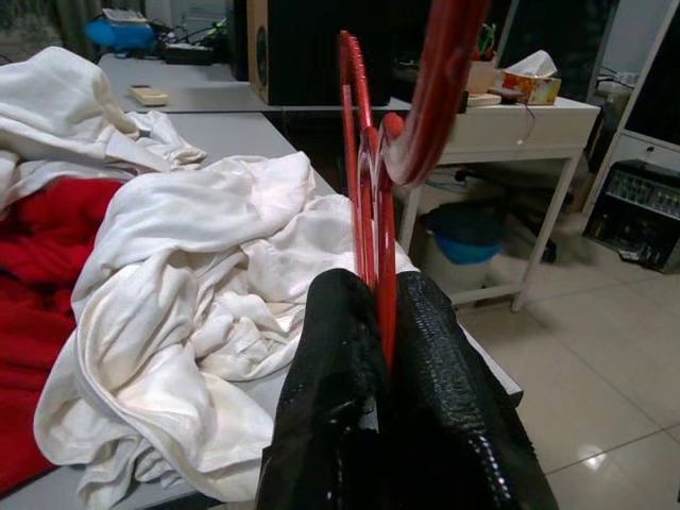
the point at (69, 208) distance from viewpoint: 29.9 centimetres
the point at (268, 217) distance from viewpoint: 32.7 centimetres
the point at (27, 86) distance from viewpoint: 29.5 centimetres
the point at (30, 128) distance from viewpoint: 29.0 centimetres
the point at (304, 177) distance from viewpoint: 41.2 centimetres
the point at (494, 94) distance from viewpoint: 108.8 centimetres
